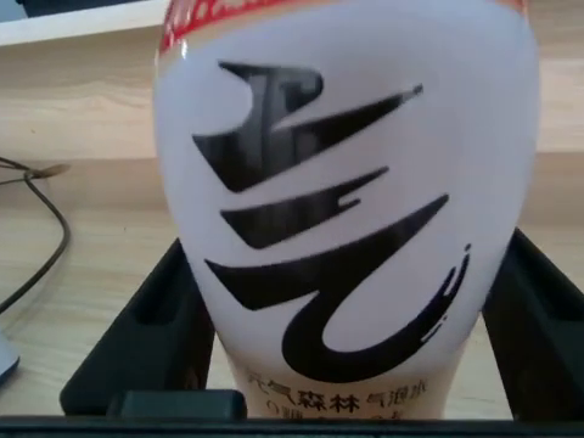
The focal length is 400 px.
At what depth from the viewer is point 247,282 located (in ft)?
0.232

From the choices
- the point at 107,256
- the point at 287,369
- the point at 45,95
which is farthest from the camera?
the point at 45,95

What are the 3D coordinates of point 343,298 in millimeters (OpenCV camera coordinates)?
(9, 13, 67)

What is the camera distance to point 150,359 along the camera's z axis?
0.072 meters

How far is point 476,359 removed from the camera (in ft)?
0.612

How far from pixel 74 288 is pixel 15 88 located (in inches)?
14.67

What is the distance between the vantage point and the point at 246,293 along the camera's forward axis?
7.2 cm

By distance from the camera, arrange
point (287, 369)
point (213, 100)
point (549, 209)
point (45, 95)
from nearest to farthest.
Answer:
point (213, 100), point (287, 369), point (549, 209), point (45, 95)

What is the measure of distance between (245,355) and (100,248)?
11.60 inches

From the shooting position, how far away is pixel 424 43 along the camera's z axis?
0.050m

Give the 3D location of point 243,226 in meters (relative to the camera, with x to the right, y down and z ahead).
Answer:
(-0.008, 0.001, 0.065)

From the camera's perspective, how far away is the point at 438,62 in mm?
51

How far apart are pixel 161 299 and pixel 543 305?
82 mm

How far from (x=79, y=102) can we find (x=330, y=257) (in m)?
0.537

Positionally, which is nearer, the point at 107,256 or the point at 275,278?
the point at 275,278

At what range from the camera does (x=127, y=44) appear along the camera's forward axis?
17.09 inches

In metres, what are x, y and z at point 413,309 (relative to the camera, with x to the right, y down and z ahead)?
(0.021, 0.016, 0.068)

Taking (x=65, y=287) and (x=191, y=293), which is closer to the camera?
(x=191, y=293)

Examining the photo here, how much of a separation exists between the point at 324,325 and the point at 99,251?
1.029 feet

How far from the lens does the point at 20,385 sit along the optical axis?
0.732ft

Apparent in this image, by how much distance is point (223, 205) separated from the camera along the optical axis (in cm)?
6.5

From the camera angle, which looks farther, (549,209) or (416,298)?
(549,209)

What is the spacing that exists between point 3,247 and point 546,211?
0.454 m
